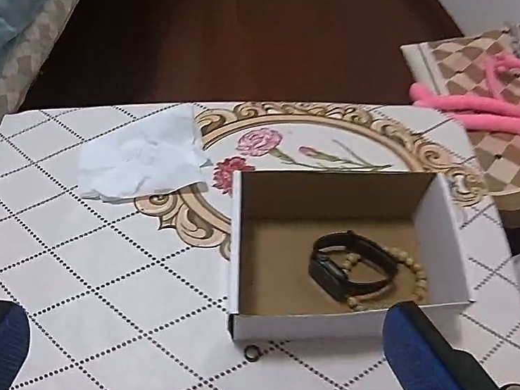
Say the depth of the cardboard box. [centimetres]
The depth is 38.4 centimetres.

How far is it from the cardboard box @ 280,210 over to the white tissue @ 155,155? [centimetres]
About 14.0 centimetres, straight-line.

What's the physical length of the white tissue? [centimetres]
It measures roughly 13.2 centimetres.

